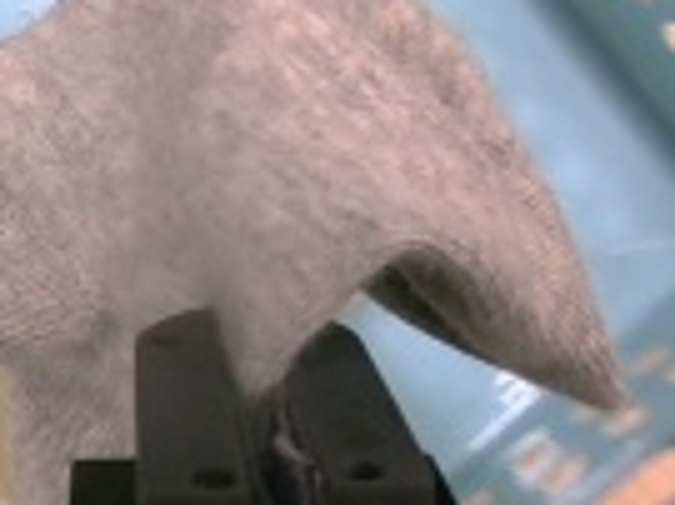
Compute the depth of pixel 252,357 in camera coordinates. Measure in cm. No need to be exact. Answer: 11 cm.
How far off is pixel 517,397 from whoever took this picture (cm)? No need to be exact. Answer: 24 cm.
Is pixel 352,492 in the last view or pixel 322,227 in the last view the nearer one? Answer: Pixel 352,492 in the last view.
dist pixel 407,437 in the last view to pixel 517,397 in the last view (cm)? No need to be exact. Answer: 16 cm.
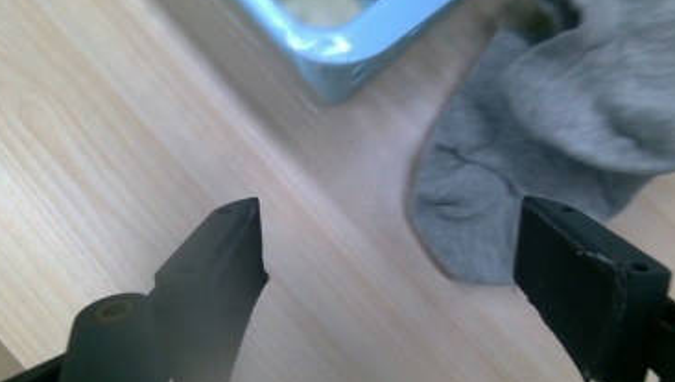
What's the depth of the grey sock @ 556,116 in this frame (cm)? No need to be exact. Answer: 16 cm.
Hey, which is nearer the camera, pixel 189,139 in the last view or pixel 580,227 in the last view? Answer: Pixel 580,227 in the last view.
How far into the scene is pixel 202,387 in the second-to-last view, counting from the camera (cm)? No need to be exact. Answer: 9 cm.
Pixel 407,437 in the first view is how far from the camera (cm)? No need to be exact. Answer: 9 cm.
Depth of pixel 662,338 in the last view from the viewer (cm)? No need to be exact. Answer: 6 cm.
